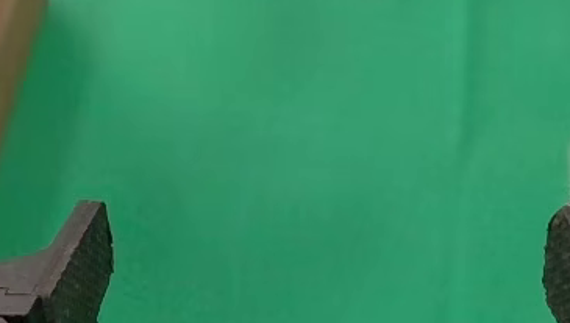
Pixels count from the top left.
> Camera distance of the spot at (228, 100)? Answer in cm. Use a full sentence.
In camera coordinates, the spot at (228, 100) has a depth of 43.9 cm.
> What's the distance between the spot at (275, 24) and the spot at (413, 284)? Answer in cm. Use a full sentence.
The spot at (413, 284) lies at a distance from the spot at (275, 24) of about 19.7 cm.
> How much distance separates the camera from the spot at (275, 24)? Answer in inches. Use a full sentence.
The spot at (275, 24) appears at a camera distance of 18.3 in.
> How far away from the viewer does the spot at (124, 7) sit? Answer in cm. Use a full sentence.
The estimated depth of the spot at (124, 7) from the camera is 46.3 cm.
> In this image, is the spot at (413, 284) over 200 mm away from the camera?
yes
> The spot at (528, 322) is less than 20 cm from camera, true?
no
